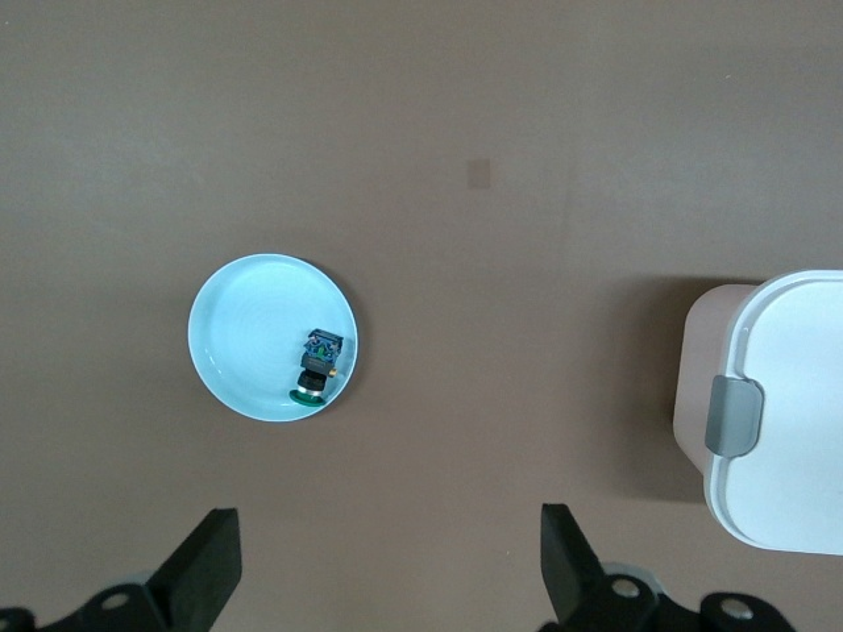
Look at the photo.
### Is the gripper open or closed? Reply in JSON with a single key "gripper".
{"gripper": "open"}

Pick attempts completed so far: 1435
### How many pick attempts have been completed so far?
1435 pick attempts have been completed so far.

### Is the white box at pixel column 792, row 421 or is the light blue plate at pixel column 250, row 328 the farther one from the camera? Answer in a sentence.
Between the light blue plate at pixel column 250, row 328 and the white box at pixel column 792, row 421, the one that lies farther from the camera is the light blue plate.

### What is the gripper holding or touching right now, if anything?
The gripper isn't holding or touching anything.

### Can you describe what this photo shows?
A plain brownish surface is seen from above, with a round light blue plate on the left that has a small dark and green object on it. On the right, partly cut off by the edge, is a pale container with a white lid and a grey latch. Two dark gripper fingers come in from the bottom edge.

